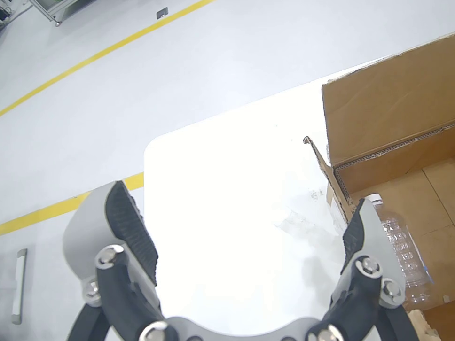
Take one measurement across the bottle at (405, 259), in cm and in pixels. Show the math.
Physical size ≈ 16.7 cm
Opposite edges: (388, 210), (423, 308)
Size in the image = √((423 - 388)² + (308 - 210)²) = 104 px
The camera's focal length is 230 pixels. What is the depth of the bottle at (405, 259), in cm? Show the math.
Depth = focal length × physical size / size in the image = 230 × 16.7 / 104 = 36.9 cm
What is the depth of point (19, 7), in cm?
324.2
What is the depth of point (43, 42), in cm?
250.1
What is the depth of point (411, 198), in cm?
40.0
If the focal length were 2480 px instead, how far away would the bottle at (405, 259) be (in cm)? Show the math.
Depth = focal length × physical size / size in the image = 2480 × 16.7 / 104 = 398.2 cm
